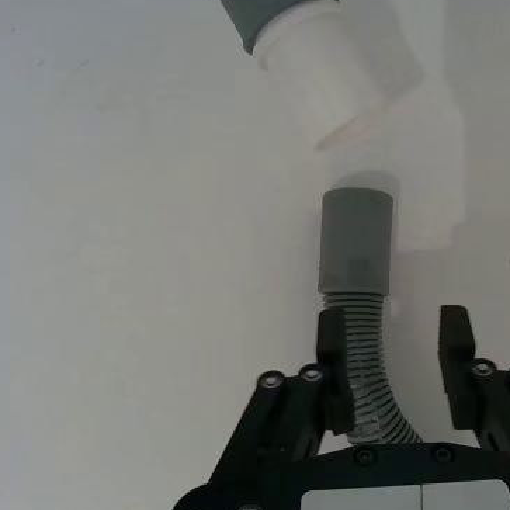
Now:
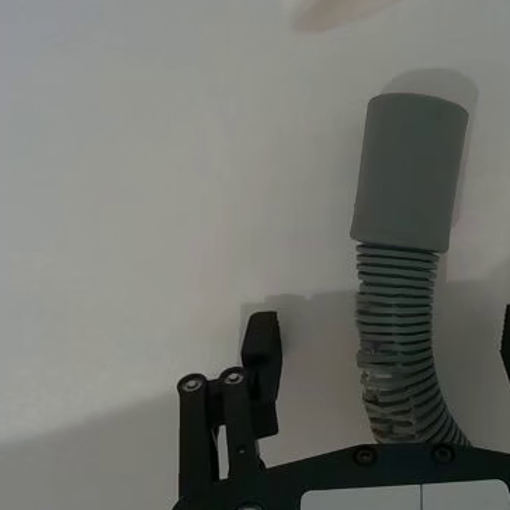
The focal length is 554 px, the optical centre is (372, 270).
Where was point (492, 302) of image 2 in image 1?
[426, 334]
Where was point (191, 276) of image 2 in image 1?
[194, 335]
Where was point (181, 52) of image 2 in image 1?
[183, 169]
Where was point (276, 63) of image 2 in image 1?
[253, 173]
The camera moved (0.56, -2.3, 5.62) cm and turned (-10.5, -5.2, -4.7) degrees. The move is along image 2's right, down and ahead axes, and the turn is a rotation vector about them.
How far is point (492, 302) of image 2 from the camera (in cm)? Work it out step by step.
Match in image 1: (426, 334)
Lens distortion: small
Corrected for the turn = (426, 334) rotated by (10.5, 5.2, 4.7) degrees = (476, 239)
Disparity in y = 239 - 302 = -63 px
Pixels from centre = 239 - 270 = -31 px
Depth = (focal length * move down - pixels from centre * move ahead) / disparity = (554 * (-2.3) - (-31) * 5.62) / (-63) = (-1274.2 - (-174.22)) / (-63) = -1099.98 / (-63) = 17.5 cm
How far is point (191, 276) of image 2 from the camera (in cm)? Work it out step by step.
Match in image 1: (194, 335)
Lens distortion: small
Corrected for the turn = (194, 335) rotated by (10.5, 5.2, 4.7) degrees = (248, 220)
Disparity in x = 248 - 191 = 57 px
Pixels from centre = 248 - 372 = -124 px
Depth = (focal length * move right - pixels from centre * move ahead) / disparity = (554 * 0.56 - (-124) * 5.62) / 57 = (310.24 - (-696.88)) / 57 = 1007.12 / 57 = 17.7 cm
